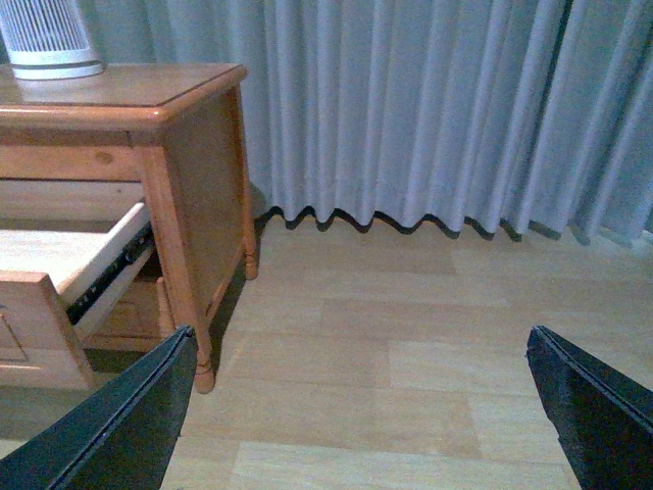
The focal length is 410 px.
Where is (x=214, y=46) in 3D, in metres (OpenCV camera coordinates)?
(-0.257, -0.467, 0.926)

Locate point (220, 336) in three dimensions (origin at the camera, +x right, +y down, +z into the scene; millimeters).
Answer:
(-224, 183, 857)

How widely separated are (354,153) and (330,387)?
610mm

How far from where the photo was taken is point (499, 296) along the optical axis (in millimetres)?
986

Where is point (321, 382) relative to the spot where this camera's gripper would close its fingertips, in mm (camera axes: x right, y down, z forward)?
(-17, 223, 653)

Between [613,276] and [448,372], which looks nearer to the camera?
[448,372]

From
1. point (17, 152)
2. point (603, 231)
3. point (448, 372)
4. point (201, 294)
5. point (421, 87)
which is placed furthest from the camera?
point (603, 231)

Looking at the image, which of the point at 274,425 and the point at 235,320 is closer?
the point at 274,425

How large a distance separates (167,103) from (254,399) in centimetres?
50.2

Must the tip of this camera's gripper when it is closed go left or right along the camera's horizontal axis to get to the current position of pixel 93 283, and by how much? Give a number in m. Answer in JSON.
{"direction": "left", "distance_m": 0.263}

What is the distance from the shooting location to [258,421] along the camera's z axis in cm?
68.3

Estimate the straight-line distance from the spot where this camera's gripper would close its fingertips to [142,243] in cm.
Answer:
51.1

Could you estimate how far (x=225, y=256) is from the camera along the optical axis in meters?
0.753

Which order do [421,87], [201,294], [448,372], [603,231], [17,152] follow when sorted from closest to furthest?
[17,152] → [201,294] → [448,372] → [421,87] → [603,231]

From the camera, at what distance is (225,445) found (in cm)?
64.7

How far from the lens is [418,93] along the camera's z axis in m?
1.011

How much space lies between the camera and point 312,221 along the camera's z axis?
128.2cm

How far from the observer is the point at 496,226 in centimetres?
117.5

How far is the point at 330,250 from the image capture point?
3.728ft

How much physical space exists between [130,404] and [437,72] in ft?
3.440

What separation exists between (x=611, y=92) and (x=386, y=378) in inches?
33.97

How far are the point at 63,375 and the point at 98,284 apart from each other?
0.101 m

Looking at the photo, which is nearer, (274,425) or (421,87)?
(274,425)

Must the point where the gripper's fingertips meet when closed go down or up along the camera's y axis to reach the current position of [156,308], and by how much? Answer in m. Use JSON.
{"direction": "down", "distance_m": 0.067}

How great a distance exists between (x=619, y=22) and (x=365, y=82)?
0.579 metres

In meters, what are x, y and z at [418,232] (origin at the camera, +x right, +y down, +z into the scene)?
(0.279, -0.053, 1.233)

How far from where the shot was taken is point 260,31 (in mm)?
941
